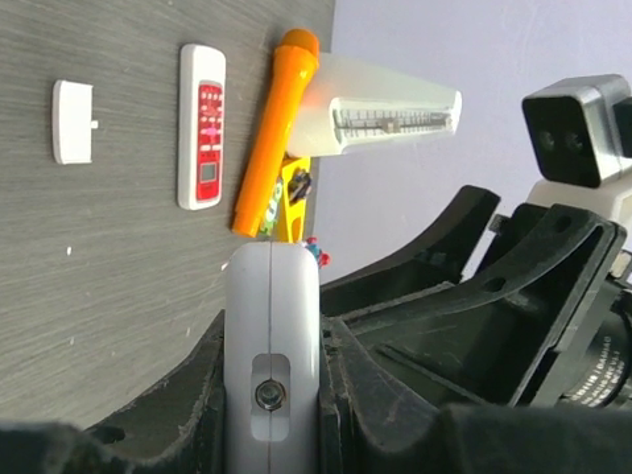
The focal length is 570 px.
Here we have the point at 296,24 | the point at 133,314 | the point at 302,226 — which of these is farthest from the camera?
the point at 302,226

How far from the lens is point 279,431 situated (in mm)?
91

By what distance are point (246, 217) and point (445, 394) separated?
39.8cm

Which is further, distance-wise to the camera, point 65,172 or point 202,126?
point 202,126

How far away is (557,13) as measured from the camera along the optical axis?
777 millimetres

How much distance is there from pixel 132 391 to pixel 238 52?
0.327 m

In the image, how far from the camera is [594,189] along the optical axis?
0.767 ft

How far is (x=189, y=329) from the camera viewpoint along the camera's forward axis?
525 millimetres

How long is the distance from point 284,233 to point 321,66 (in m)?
0.201

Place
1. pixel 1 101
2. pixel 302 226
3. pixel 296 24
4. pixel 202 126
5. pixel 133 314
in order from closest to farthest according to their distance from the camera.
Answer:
1. pixel 1 101
2. pixel 133 314
3. pixel 202 126
4. pixel 296 24
5. pixel 302 226

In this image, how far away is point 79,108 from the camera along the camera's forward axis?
1.148ft

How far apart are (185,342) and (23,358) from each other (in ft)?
0.649

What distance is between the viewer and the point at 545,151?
252mm

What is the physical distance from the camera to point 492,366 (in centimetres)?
21.0

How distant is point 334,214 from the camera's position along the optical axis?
2.911 ft

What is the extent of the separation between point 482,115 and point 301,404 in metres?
0.784

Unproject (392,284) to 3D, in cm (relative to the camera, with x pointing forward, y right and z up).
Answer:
(24.8, 3.3, -2.1)

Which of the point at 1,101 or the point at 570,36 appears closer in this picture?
the point at 1,101

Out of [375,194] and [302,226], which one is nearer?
[302,226]

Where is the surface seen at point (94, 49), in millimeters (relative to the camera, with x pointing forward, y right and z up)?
(360, -142, 120)

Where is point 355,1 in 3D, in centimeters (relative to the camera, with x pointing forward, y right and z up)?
(85.2, 5.8, 34.8)

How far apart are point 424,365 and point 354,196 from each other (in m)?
0.679

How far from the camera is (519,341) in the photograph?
0.208 m
